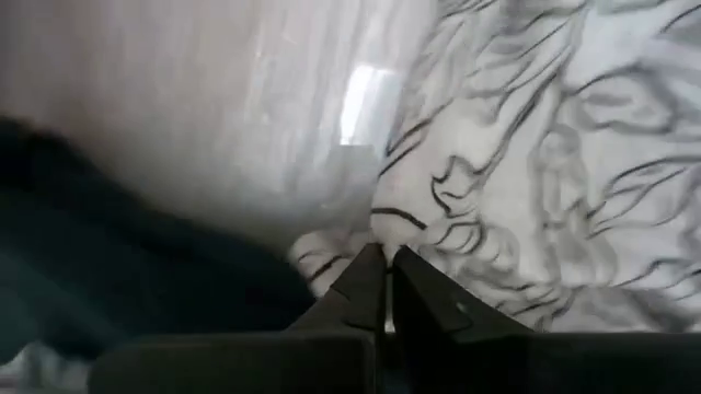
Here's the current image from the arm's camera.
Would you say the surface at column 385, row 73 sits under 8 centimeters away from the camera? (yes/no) No.
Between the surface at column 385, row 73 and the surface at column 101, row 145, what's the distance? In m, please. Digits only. 0.154
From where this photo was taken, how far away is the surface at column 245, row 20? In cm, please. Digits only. 15.9
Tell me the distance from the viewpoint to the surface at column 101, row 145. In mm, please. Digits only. 187
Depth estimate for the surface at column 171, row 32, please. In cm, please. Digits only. 16.7
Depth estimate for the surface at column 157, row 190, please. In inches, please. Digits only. 7.3
